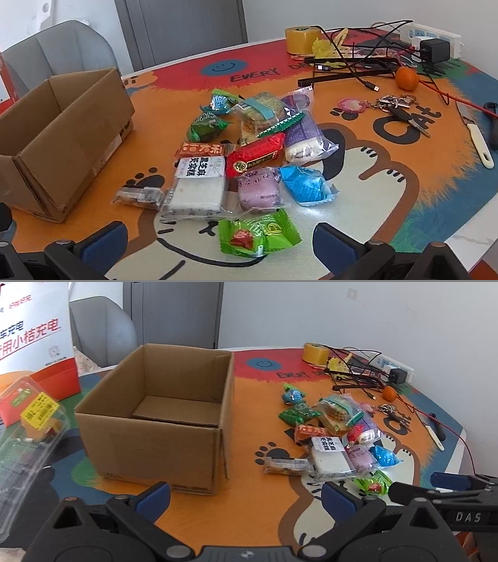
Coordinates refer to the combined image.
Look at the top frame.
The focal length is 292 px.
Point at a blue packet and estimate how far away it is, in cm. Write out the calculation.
Position in the image: (306, 186)
Opposite edges: (290, 194), (321, 173)
Apparent size = √((321 − 290)² + (194 − 173)²) = 37 px
True size ≈ 3.3 cm
Depth = focal length × true size ÷ apparent size = 292 × 3.3 ÷ 37 = 26.0 cm
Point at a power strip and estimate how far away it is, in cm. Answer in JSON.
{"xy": [432, 35], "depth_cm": 47.3}
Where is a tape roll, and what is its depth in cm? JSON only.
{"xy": [302, 40], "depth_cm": 55.6}
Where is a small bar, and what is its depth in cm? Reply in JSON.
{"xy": [140, 197], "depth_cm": 28.2}
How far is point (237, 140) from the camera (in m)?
0.364
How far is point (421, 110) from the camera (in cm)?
35.3
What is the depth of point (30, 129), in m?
0.388
